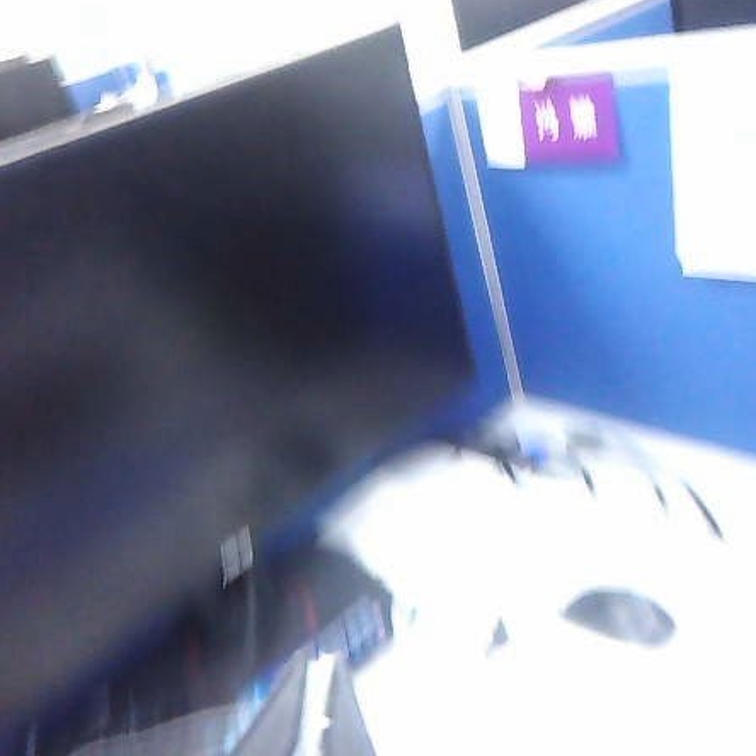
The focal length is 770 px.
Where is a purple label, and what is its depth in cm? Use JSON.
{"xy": [571, 116], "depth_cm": 80.6}
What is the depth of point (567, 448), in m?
0.976
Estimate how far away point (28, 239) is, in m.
0.479
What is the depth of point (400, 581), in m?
0.748
